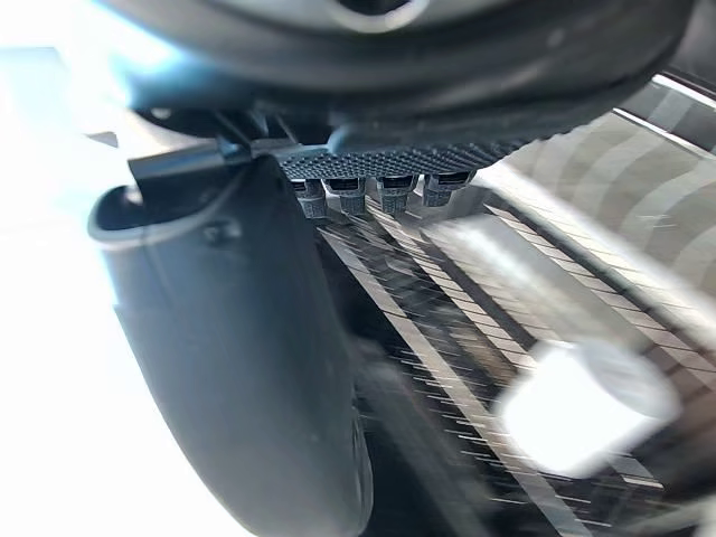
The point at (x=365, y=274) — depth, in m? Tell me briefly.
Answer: The point at (x=365, y=274) sits 0.465 m from the camera.
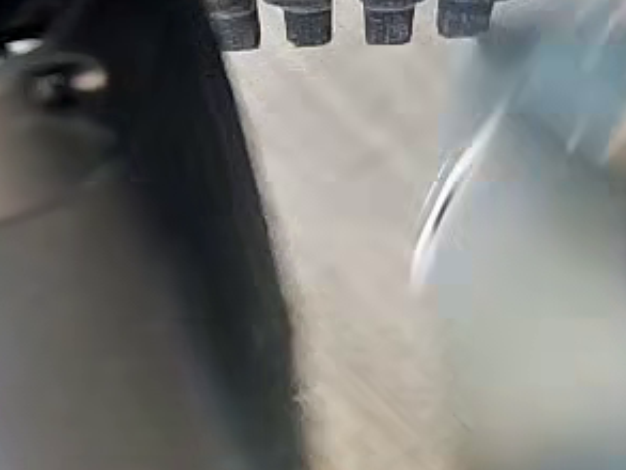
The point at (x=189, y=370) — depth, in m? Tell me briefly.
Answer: The point at (x=189, y=370) sits 0.057 m from the camera.
